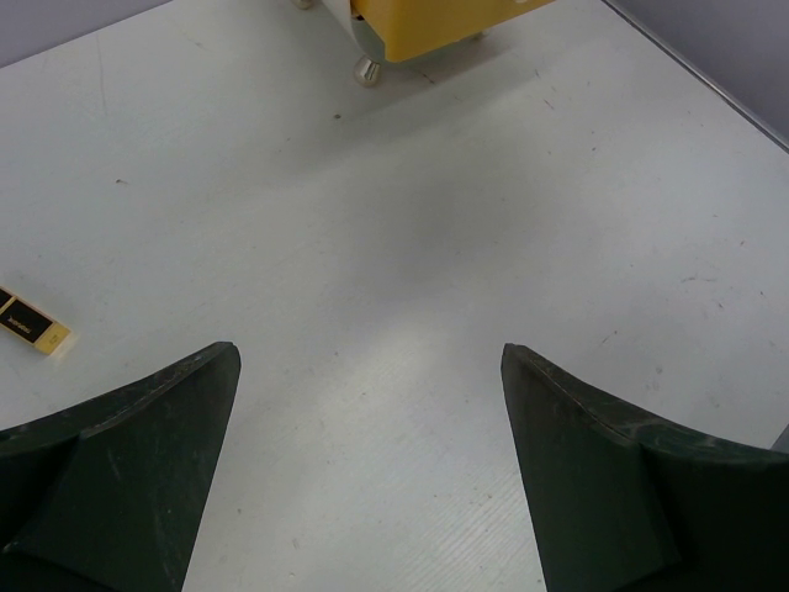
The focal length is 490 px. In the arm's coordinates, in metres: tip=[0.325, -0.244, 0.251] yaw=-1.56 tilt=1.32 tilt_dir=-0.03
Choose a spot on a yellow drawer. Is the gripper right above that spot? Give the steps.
Yellow drawer: at (414, 27)
Going straight down, the gripper lands at: (334, 453)
Offset right in the image ≈ 0.039 m
Offset up in the image ≈ 0.292 m
Image right, in the arm's axes = (cos(yaw), sin(yaw)) = (cos(-1.56), sin(-1.56)) = (0.011, -1.000)
Image up, in the arm's axes = (-sin(yaw), cos(yaw)) = (1.000, 0.011)
Move = offset right × image right + offset up × image up = 0.039 × (0.011, -1.000) + 0.292 × (1.000, 0.011) = (0.292, -0.036) m
New position = tip + move = (0.325, -0.244) + (0.292, -0.036) = (0.617, -0.280) m
Length of the move = √(0.292² + (-0.036)²) = 0.294 m
Lined up (within 0.02 m)? 0.294 ≥ 0.02, so no
